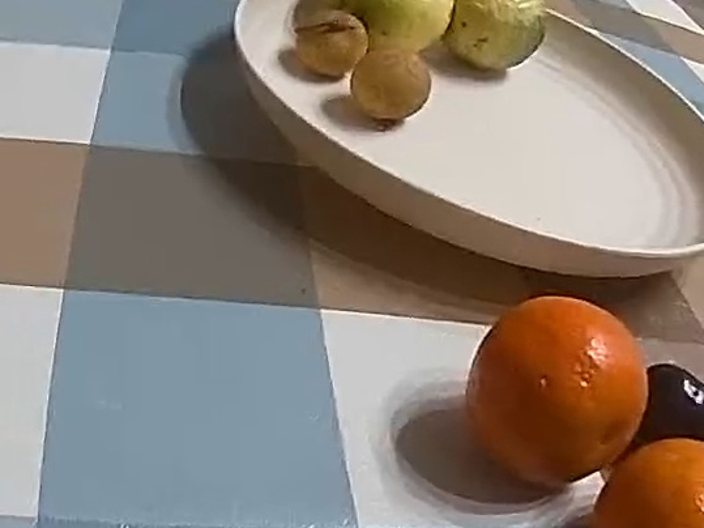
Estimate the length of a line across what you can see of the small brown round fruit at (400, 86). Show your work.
Real size ~ 3.2 cm
Opposite edges: (350, 86), (430, 86)
Size in pixels = 430 - 350 = 80 px
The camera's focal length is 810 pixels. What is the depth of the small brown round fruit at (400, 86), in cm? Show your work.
Distance = focal length * real size / size in pixels = 810 * 3.2 / 80 = 32.4 cm
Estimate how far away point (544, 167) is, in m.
0.33
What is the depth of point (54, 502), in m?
0.18
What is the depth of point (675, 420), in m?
0.22
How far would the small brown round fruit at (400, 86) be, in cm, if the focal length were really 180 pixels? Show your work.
Distance = focal length * real size / size in pixels = 180 * 3.2 / 80 = 7.2 cm
